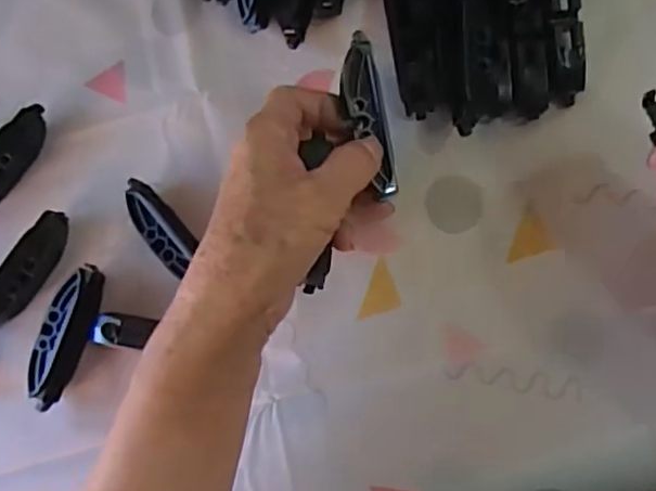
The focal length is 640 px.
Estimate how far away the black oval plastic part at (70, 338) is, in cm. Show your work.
Edge pixels: (96, 266), (37, 409)
Real span ≈ 8.7 cm
Span in the image = √((96 - 37)² + (409 - 266)²) = 155 px
Distance from the camera = focal length · real span / span in the image = 640 · 8.7 / 155 = 35.9 cm
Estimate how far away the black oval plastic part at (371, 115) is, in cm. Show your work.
Edge pixels: (356, 30), (385, 200)
Real span ≈ 8.8 cm
Span in the image = √((385 - 356)² + (200 - 30)²) = 172 px
Distance from the camera = focal length · real span / span in the image = 640 · 8.8 / 172 = 32.7 cm
